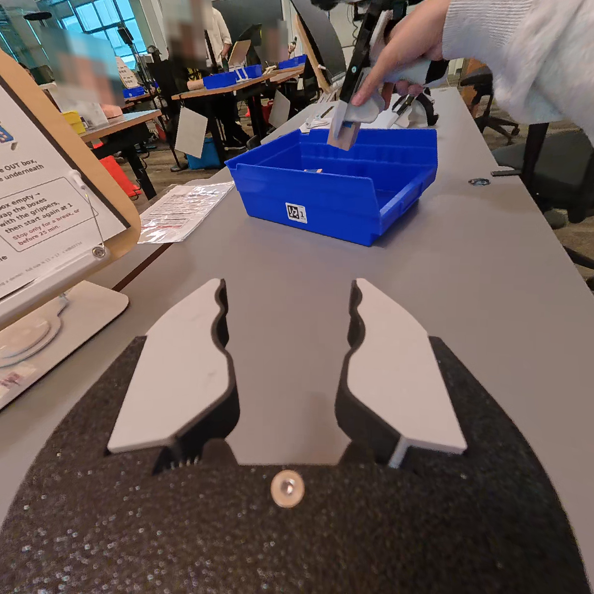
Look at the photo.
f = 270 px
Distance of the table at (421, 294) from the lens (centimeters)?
31.9 cm, roughly.
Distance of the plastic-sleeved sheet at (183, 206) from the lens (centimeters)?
62.0 cm, roughly.
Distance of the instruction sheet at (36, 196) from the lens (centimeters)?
26.4 cm, roughly.
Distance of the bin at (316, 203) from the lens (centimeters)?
40.6 cm, roughly.
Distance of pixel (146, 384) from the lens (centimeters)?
7.1 cm, roughly.
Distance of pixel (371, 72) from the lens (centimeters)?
35.4 cm, roughly.
